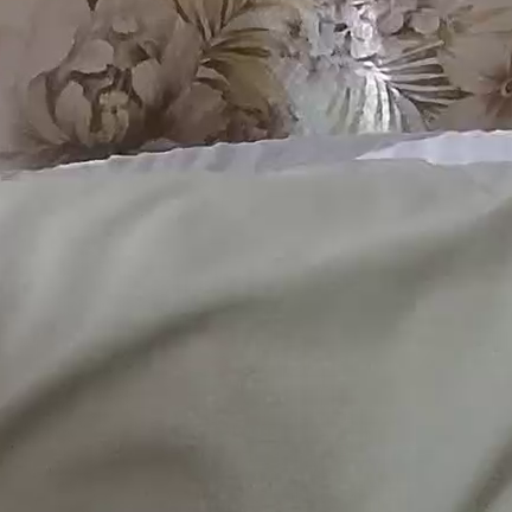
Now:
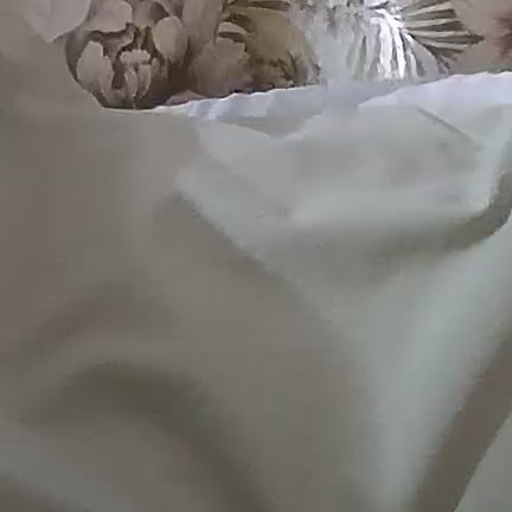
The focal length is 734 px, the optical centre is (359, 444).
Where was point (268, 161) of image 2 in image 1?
[314, 227]
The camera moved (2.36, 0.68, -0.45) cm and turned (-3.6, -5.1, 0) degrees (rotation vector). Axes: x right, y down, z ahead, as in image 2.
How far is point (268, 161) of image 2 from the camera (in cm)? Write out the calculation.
In image 1: (314, 227)
Lens distortion: too large to triangulate
Depth by eye ≈ 15.1 cm
